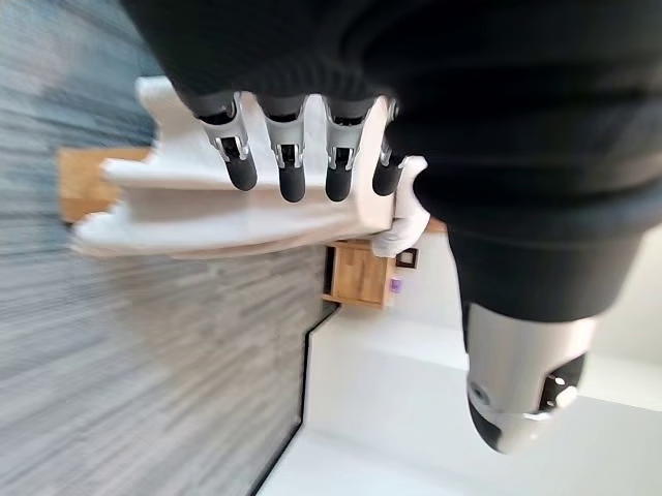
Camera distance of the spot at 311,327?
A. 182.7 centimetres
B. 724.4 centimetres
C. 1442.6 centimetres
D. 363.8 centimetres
A
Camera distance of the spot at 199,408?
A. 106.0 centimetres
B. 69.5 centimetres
A
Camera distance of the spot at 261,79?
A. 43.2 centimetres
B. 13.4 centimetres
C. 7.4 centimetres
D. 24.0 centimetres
C
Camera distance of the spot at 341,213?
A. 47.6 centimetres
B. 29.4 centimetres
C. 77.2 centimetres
A
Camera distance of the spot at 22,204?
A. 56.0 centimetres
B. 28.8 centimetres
A
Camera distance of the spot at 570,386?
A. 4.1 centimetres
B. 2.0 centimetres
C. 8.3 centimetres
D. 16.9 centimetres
C
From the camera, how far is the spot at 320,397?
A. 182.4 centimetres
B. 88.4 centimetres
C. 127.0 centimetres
A
